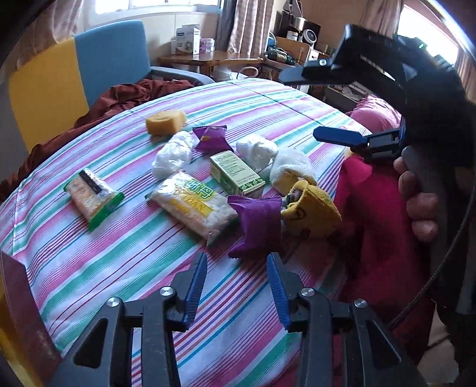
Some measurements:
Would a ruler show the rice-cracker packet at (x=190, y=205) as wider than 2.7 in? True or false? False
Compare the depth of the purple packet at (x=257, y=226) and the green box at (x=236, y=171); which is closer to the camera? The purple packet, it seems.
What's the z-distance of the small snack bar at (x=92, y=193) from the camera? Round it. Somewhere near 18 cm.
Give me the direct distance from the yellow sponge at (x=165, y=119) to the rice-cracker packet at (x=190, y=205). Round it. They're about 18 cm apart.
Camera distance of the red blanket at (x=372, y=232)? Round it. I'd say 15 cm.
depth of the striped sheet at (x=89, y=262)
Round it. 14 cm, roughly.
